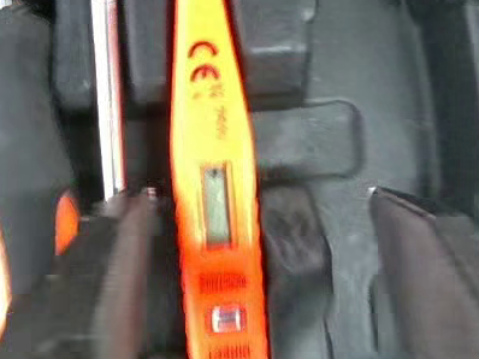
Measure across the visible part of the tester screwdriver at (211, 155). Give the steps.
Physical size ≈ 1.8 cm
Edge pixels: (172, 158), (254, 152)
Size in the image = √((254 - 172)² + (158 - 152)²) = 82 px
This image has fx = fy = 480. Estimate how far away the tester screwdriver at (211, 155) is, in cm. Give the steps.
Depth = focal length · physical size / size in the image = 480 · 1.8 / 82 = 10.5 cm
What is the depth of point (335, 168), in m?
0.123
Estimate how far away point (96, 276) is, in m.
0.074
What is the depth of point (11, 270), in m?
0.093
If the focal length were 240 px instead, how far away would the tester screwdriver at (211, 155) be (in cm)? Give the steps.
Depth = focal length · physical size / size in the image = 240 · 1.8 / 82 = 5.3 cm
